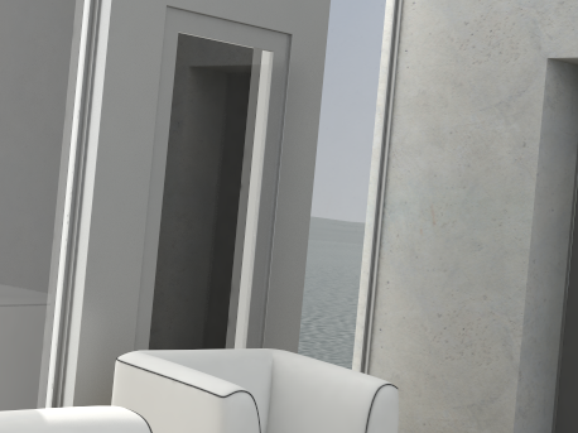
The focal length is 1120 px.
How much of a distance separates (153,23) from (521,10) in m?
1.92

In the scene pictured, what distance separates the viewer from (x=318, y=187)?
577cm

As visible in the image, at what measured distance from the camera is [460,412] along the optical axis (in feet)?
18.8

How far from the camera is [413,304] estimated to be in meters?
5.96

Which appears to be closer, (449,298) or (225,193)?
(225,193)

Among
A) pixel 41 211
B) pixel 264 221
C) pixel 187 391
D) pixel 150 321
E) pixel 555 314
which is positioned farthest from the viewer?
pixel 555 314

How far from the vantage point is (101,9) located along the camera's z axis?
4.62 metres

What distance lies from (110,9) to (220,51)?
67cm

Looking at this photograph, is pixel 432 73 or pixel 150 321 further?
pixel 432 73

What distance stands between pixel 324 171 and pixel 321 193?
0.39ft

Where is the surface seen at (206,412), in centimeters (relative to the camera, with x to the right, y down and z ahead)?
(-27, 63, 363)

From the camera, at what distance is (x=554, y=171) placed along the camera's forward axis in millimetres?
5615

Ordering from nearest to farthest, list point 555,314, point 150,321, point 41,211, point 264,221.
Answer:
point 41,211
point 150,321
point 264,221
point 555,314

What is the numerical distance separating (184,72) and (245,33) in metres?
0.41

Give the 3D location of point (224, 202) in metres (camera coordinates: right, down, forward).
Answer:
(-0.30, -0.06, 5.19)

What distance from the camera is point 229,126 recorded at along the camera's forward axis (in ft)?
17.0

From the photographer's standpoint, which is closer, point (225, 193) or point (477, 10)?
point (225, 193)

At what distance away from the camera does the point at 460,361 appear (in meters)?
5.75

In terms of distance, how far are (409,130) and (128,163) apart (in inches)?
73.7

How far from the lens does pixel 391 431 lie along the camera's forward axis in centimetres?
407

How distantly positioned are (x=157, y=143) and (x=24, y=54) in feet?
2.39

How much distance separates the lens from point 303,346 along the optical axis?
5790mm

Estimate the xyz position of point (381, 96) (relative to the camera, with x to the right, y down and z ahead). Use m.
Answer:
(0.50, -0.65, 6.08)
